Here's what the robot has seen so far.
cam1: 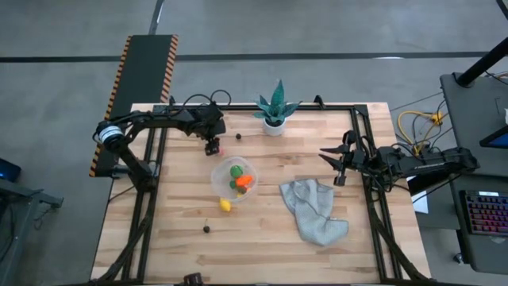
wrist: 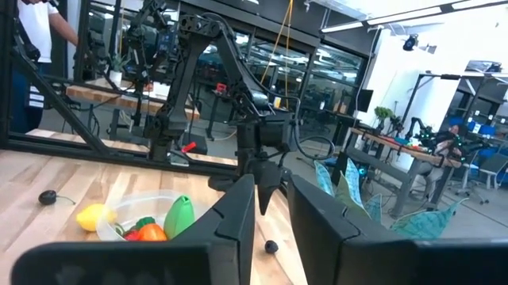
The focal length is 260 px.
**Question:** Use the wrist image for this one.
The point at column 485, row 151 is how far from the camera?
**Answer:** 4110 mm.

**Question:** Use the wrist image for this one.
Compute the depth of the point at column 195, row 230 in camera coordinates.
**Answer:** 63 mm.

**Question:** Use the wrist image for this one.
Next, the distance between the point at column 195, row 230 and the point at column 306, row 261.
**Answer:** 41 mm.

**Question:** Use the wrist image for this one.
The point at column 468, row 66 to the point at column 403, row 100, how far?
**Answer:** 918 mm.

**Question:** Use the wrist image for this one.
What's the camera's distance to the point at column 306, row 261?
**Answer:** 84 mm.

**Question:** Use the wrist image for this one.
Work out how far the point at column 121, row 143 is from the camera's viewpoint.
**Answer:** 797 mm.

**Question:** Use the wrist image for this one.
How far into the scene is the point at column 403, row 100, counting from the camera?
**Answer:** 4138 mm.

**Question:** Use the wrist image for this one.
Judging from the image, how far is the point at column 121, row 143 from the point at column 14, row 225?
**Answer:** 431 mm.

